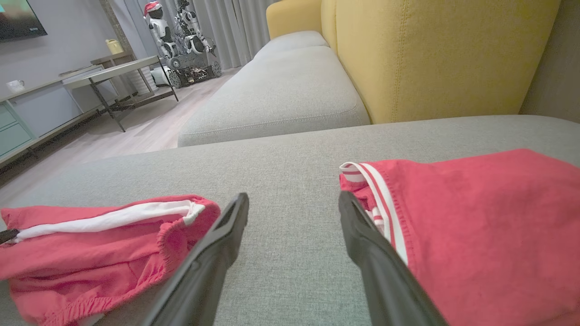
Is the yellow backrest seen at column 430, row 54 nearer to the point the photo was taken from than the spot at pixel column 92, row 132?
yes
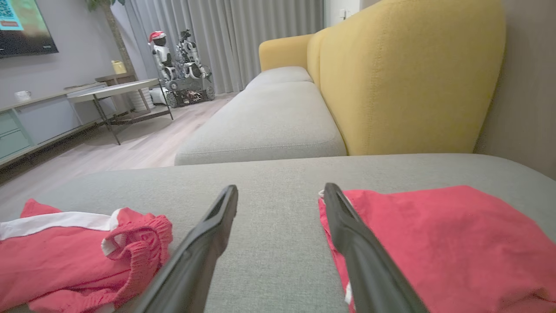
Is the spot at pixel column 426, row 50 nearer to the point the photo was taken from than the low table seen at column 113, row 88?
yes
